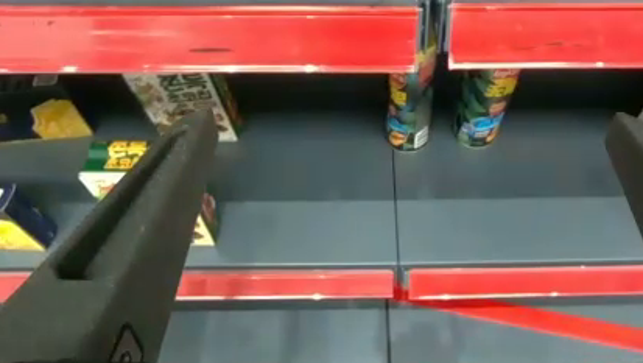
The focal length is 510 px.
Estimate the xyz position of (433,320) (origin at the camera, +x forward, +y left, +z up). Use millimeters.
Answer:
(904, -200, -241)

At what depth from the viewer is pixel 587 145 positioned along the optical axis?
0.653 m

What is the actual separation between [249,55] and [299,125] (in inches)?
15.82

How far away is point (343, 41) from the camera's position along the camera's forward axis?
31.2 centimetres

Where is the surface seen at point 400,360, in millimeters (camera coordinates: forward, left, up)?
(878, -137, -299)

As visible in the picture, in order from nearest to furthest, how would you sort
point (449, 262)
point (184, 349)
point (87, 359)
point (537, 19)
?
point (87, 359), point (537, 19), point (449, 262), point (184, 349)

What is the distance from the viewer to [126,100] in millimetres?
753

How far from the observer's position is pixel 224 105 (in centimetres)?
66.8

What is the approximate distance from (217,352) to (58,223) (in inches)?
14.12

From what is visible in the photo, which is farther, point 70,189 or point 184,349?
point 184,349

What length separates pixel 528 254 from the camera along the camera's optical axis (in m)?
0.592

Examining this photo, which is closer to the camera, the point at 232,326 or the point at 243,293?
the point at 243,293

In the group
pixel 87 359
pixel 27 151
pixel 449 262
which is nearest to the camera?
pixel 87 359

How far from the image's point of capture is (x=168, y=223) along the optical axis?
10.0cm

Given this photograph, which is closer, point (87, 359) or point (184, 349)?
point (87, 359)

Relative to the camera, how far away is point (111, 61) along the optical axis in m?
0.326

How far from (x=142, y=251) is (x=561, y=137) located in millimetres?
680

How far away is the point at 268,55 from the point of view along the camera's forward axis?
32.0 centimetres

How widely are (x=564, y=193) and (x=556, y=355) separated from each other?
0.369 m

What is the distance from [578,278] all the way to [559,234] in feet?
0.179

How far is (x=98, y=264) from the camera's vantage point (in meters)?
0.086

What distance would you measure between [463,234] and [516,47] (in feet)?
1.110

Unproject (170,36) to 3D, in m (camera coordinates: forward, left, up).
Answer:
(0.315, 0.089, 0.087)
